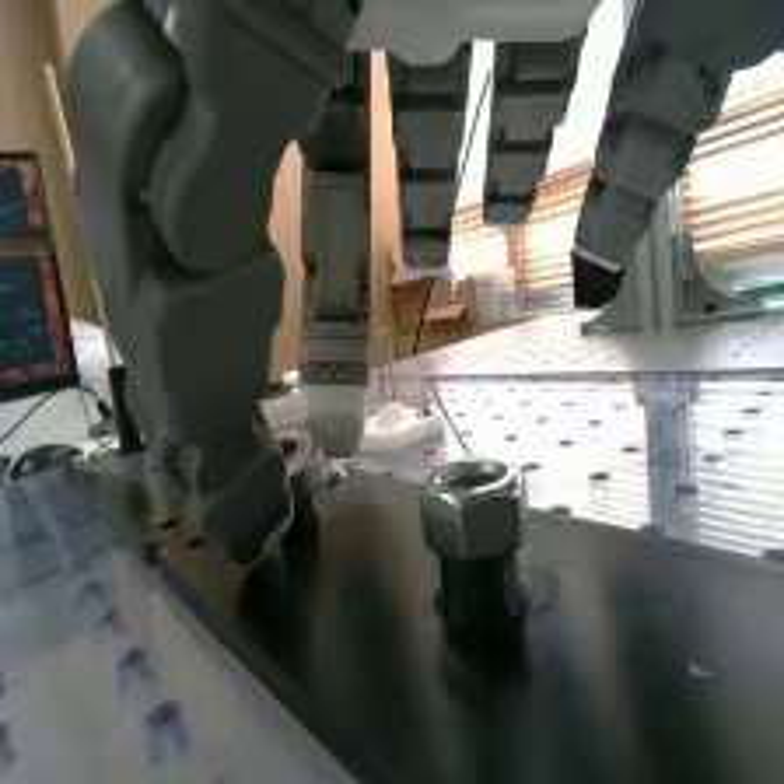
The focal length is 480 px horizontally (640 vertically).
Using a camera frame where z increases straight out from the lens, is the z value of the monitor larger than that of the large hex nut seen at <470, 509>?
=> yes
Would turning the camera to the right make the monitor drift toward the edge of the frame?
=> yes
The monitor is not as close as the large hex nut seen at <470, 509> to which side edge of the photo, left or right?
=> right
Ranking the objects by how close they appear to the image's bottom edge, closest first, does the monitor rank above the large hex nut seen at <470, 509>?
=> no
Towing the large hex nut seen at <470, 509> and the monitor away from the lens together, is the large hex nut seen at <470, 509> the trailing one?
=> yes
